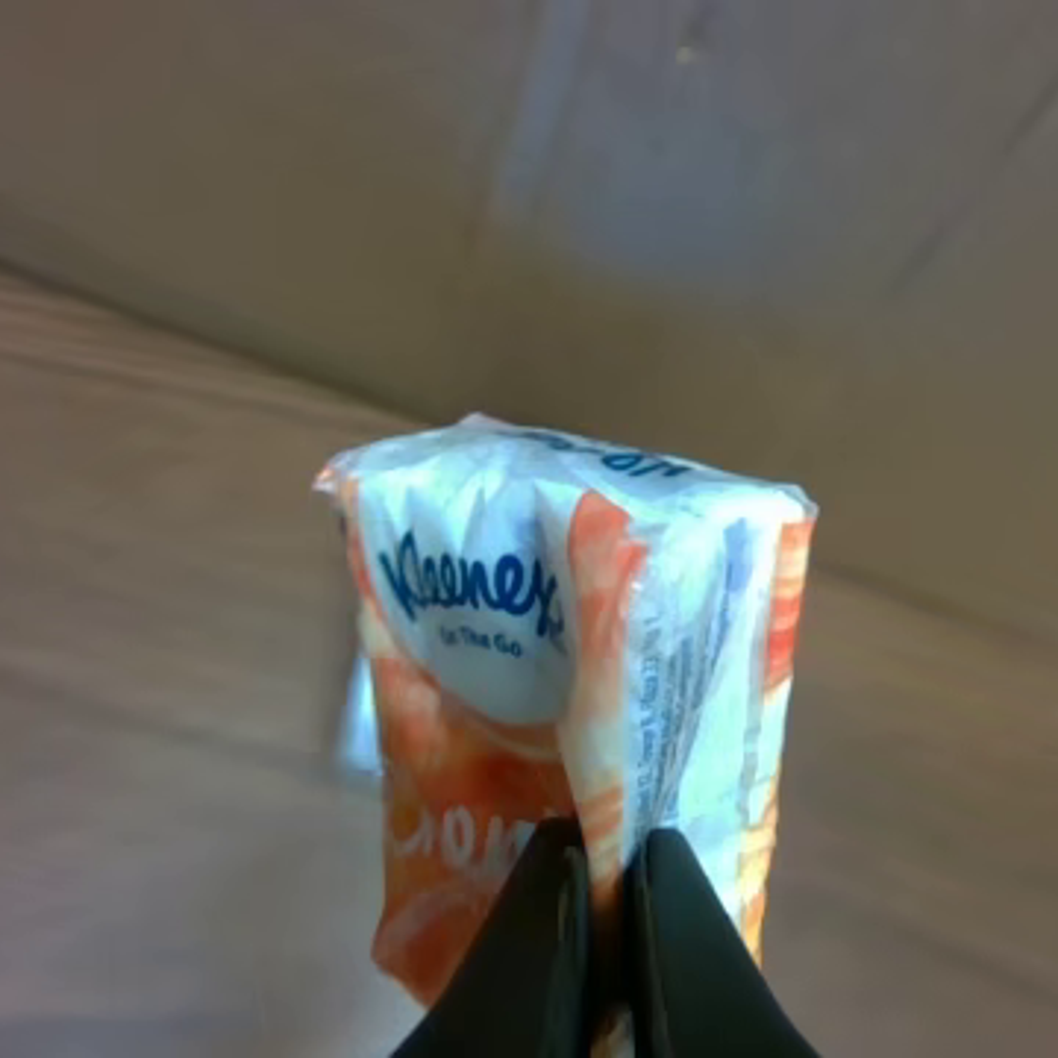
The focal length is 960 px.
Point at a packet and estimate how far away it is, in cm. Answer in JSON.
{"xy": [580, 568], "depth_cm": 8.7}
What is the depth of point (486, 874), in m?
0.104
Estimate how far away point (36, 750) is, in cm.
33.4
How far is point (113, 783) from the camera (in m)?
0.336
